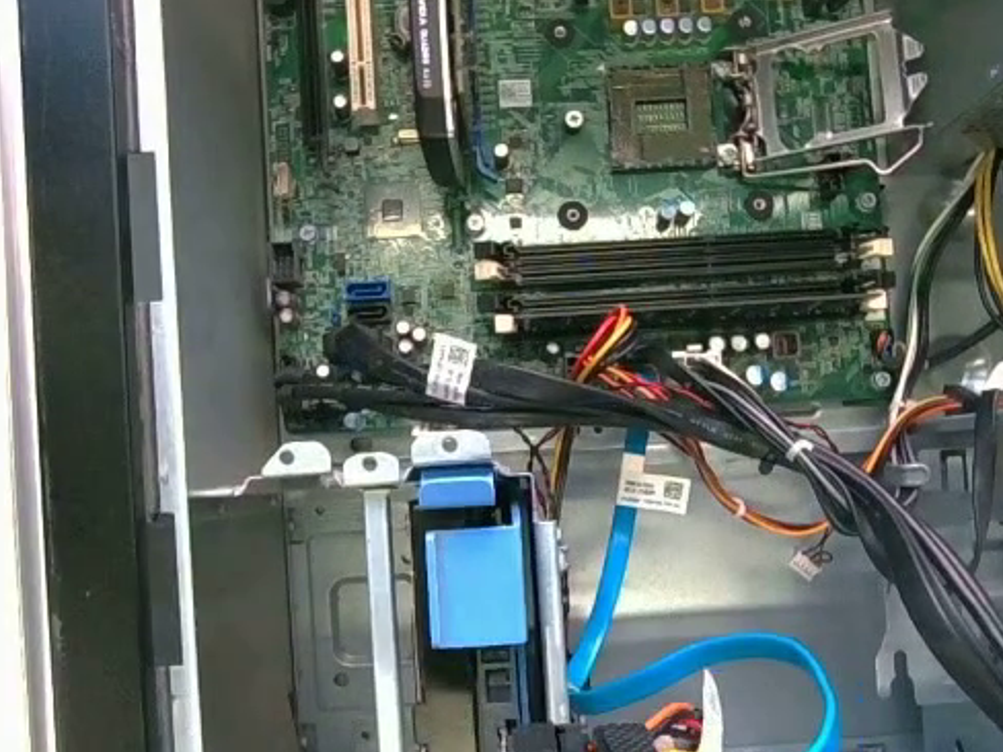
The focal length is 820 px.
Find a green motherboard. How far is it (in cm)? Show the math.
Location: (586, 192)
Opposite edges: (270, 175), (874, 175)
Span in pixels = 874 - 270 = 604 px
Actual span ≈ 24.0 cm
Depth = focal length · actual span / span in pixels = 820 · 24.0 / 604 = 32.6 cm
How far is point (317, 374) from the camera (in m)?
0.284
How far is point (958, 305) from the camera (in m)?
0.333
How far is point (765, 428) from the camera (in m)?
0.260
